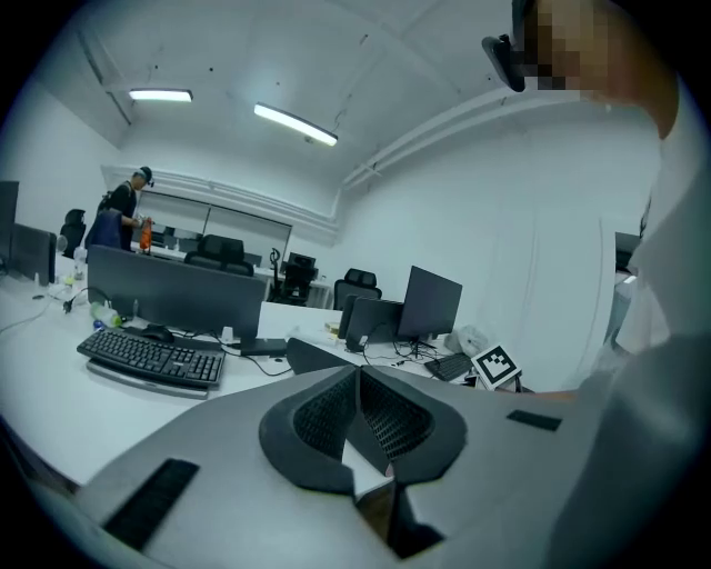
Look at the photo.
Between point (319, 228) and point (428, 295), the one closer to the camera is point (428, 295).
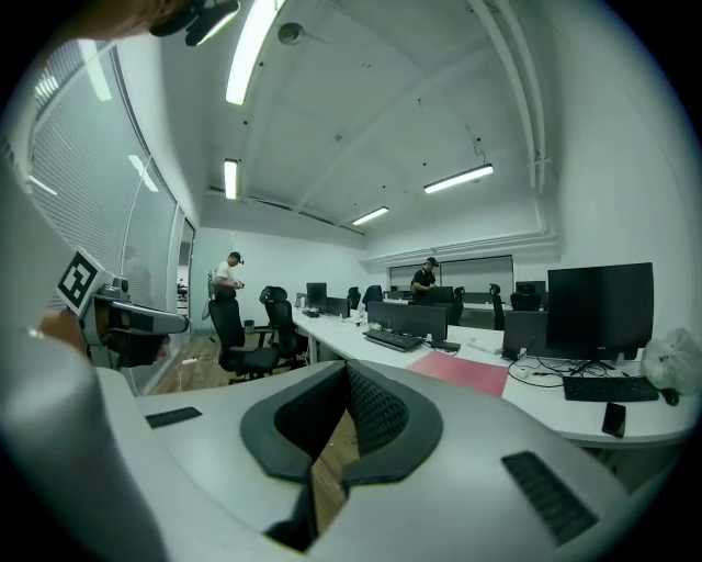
Between point (272, 145) and point (350, 208), the one closer to the camera is point (272, 145).
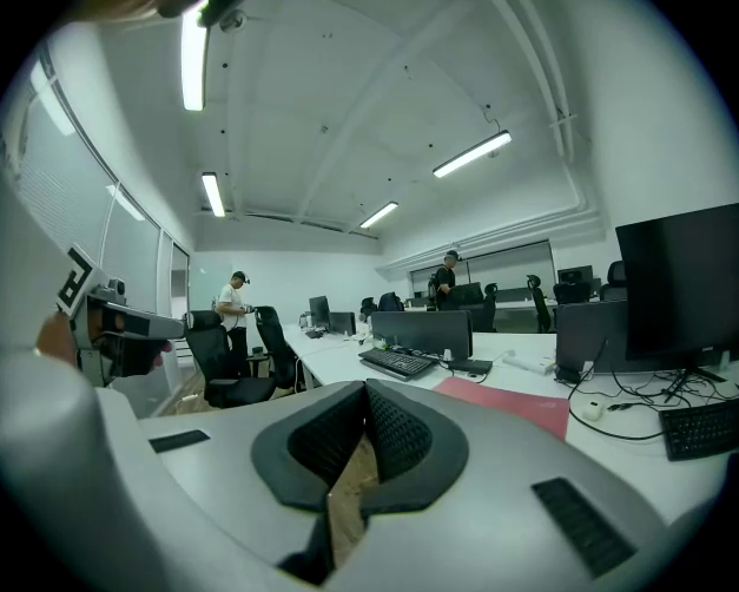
Between point (483, 301) and point (486, 339), the one closer to the camera is point (486, 339).
